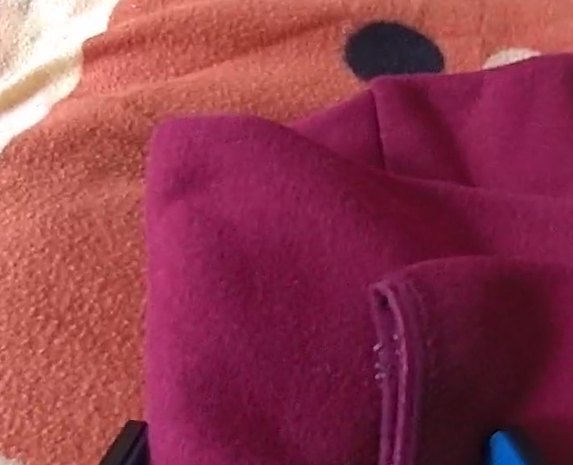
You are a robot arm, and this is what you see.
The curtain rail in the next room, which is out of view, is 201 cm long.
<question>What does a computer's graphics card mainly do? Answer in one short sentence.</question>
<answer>It produces the images shown on the screen.</answer>
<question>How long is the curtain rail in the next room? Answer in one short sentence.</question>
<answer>The curtain rail is 201 cm long.</answer>
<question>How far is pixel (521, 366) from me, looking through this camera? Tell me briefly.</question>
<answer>Estimated at 10.7 cm.</answer>
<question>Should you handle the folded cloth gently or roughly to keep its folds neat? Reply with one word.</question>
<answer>Gently</answer>
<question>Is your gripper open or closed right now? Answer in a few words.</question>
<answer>It looks open</answer>
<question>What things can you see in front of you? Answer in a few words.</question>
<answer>Folded magenta fabric, patterned orange fleece</answer>
